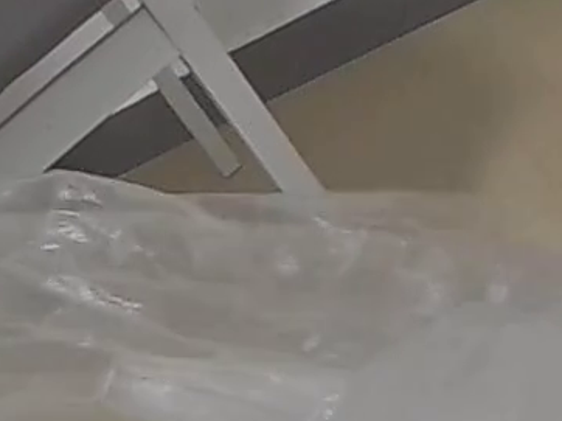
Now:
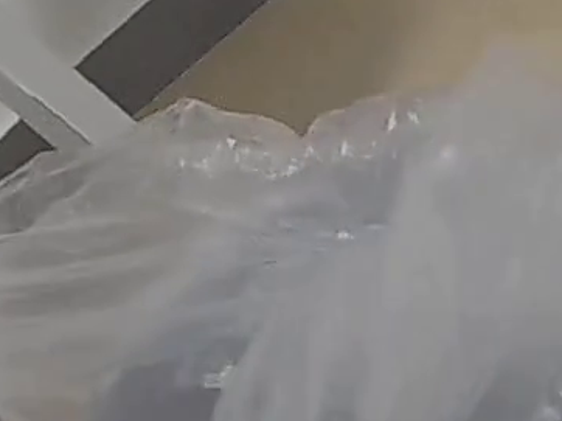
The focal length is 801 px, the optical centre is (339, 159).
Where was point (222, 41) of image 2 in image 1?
[341, 66]
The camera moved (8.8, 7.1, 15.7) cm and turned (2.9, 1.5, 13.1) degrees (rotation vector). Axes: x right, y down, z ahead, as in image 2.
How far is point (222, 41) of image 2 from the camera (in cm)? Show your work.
Same point in image 1: (341, 66)
Lens distortion: small
Without the rotation = (341, 66) rotated by (-2.9, -1.5, -13.1) degrees = (304, 111)
Shift in x = 304 − 222 = 82 px
Pixels from centre = 304 − 339 = -35 px
Depth = (focal length × move right − pixels from centre × move ahead) ÷ shift = (801 × 8.8 − (-35) × 15.7) ÷ 82 = (7048.8 − (-549.5)) ÷ 82 = 7598.3 ÷ 82 = 92.7 cm
